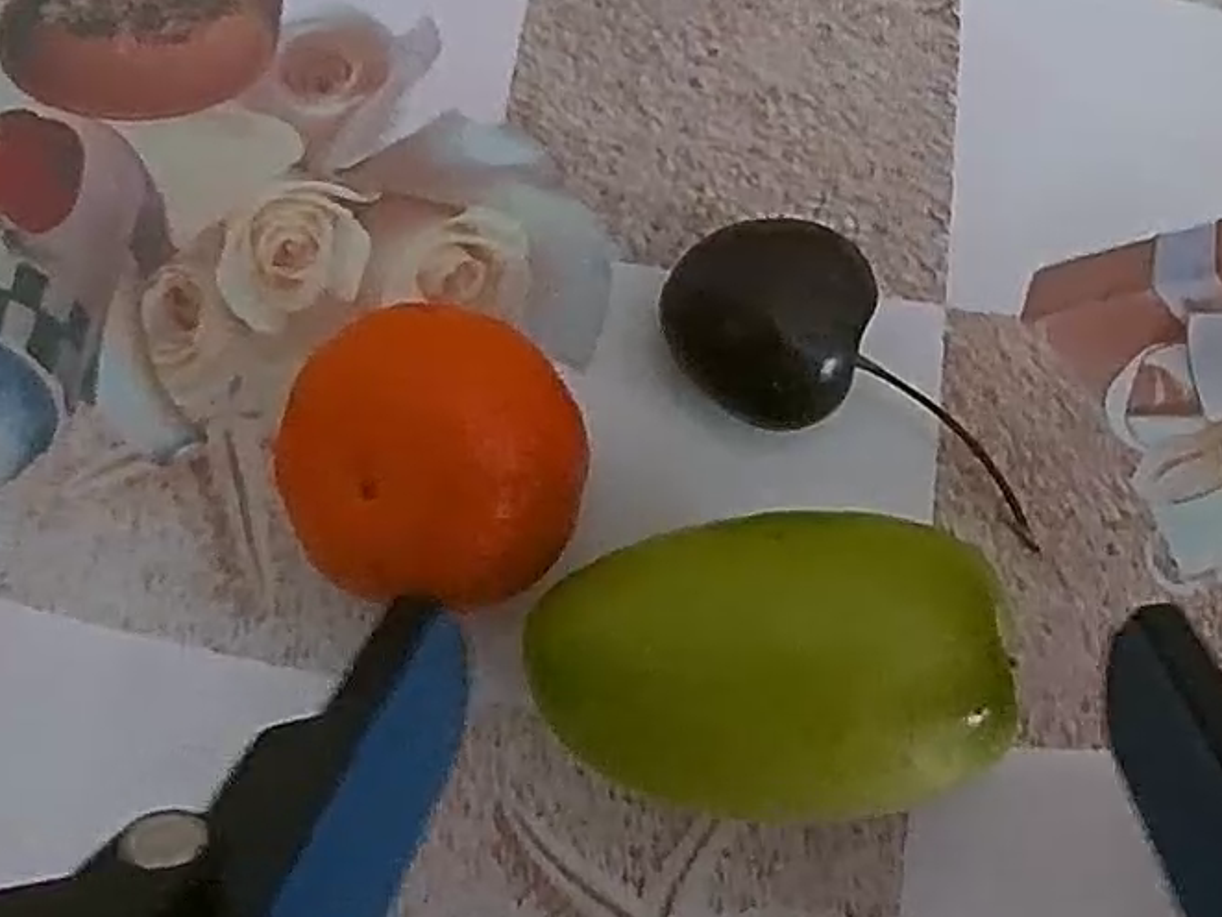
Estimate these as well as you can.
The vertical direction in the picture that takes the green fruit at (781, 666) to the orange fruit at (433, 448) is up.
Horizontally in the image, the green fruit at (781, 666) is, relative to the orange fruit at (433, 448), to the right.
